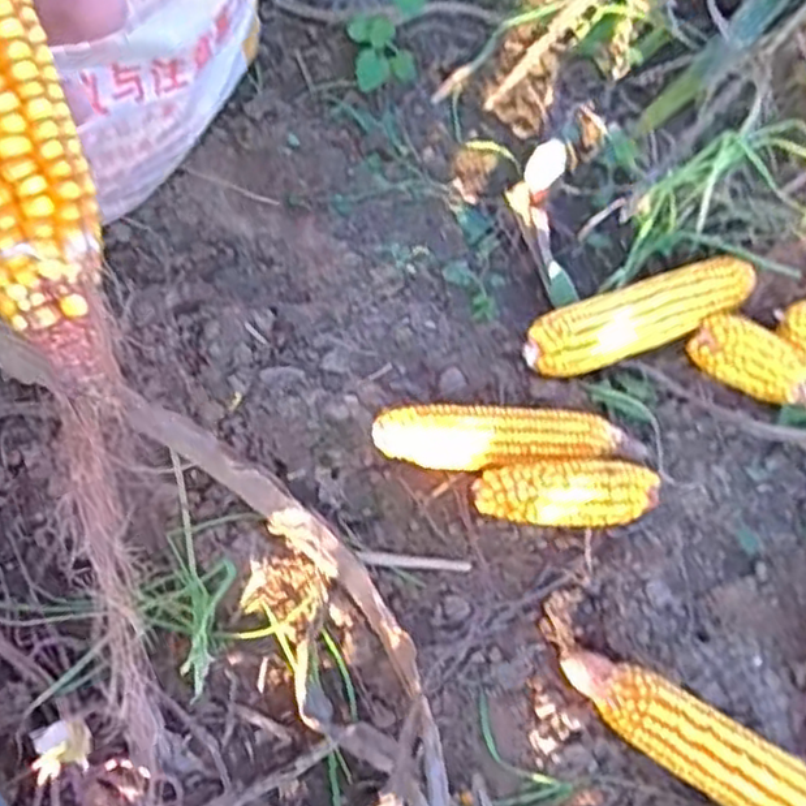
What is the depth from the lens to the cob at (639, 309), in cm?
66.7
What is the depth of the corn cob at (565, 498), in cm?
60.4
